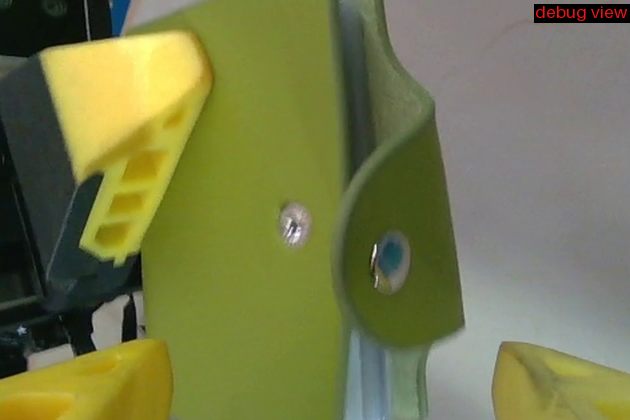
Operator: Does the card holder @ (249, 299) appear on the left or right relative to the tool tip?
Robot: Left.
